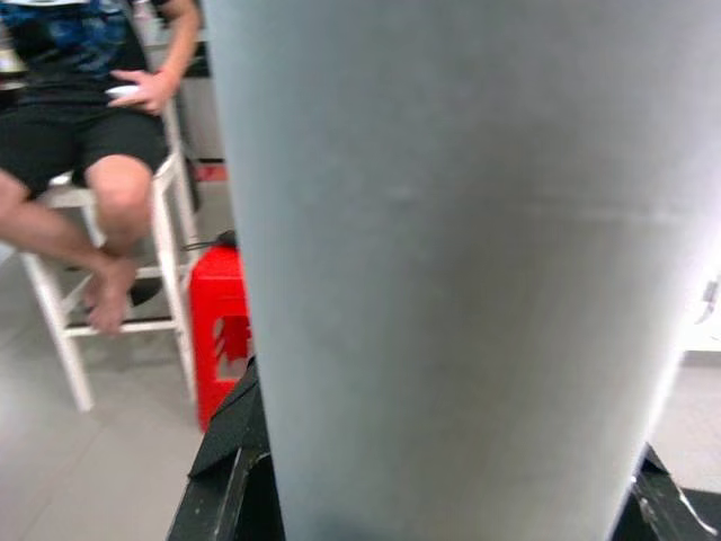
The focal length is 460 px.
camera to the point at column 488, row 340 distance pls
In inches, please.
Answer: 2
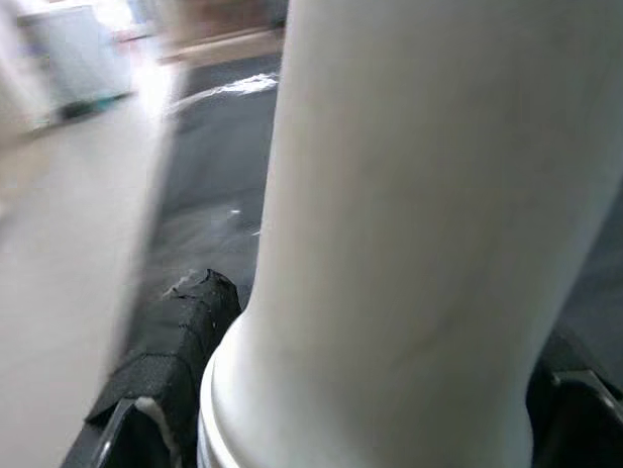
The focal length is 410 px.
camera to the leg located at column 419, row 226 distance pls
In inches, please.
Answer: 2
